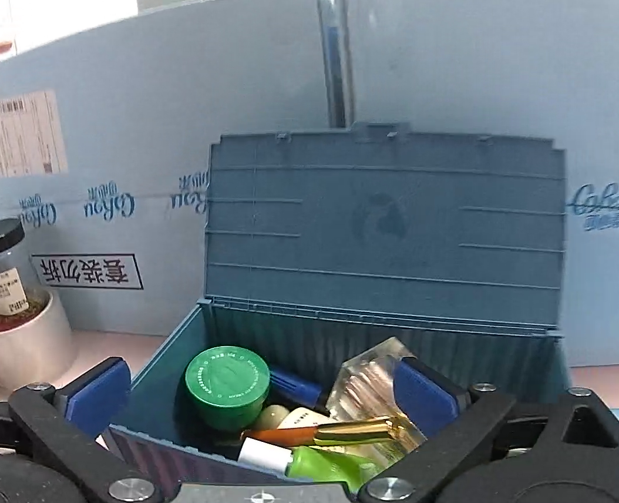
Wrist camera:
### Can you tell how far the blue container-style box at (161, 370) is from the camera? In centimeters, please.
Somewhere near 21.7 centimeters.

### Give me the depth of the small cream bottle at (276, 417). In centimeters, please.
The camera is 23.9 centimeters from the small cream bottle at (276, 417).

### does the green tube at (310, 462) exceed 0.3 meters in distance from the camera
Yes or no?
no

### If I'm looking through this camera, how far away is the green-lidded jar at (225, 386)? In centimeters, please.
About 22.9 centimeters.

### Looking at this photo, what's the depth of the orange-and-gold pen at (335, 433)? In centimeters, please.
Close to 18.5 centimeters.

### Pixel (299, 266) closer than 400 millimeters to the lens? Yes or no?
yes

